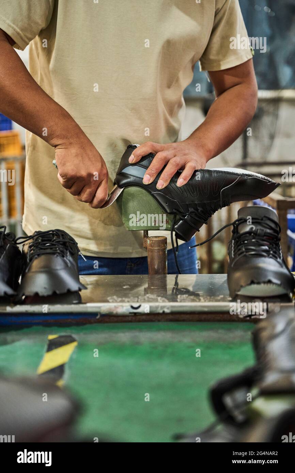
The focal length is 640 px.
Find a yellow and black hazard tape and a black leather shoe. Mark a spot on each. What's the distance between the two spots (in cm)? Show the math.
Yellow and black hazard tape: at (57, 356), depth ≈ 94.6 cm
Black leather shoe: at (193, 191), depth ≈ 120.2 cm
Difference in the image plane ≈ 34.1 cm
Depth difference = 120.2 − 94.6 = 25.6 cm
Straight-line distance = √(difference in the image plane² + depth difference²) = √(34.1² + 25.6²) = 42.6 cm
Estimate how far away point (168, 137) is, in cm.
145.5
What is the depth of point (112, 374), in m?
0.91
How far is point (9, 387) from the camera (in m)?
0.88
